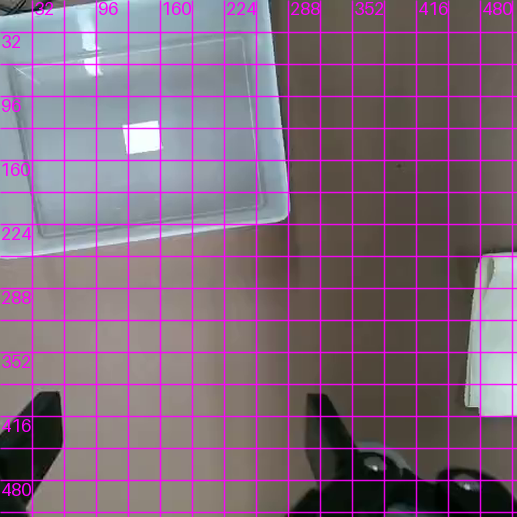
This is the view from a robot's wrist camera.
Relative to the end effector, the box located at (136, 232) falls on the left.
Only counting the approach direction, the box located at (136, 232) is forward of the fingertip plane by 33.2 cm.
